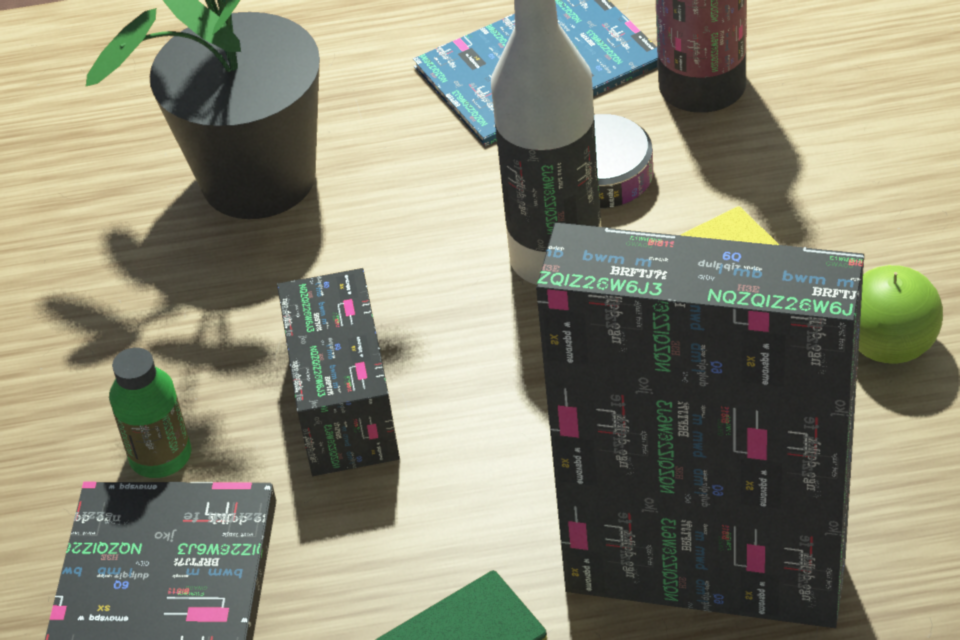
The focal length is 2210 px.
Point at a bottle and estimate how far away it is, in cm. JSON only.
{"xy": [148, 415], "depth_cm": 161.7}
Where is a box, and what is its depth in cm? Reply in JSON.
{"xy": [701, 418], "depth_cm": 139.1}
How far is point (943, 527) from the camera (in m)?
1.577
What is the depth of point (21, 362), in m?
1.761
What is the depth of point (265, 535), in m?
1.604
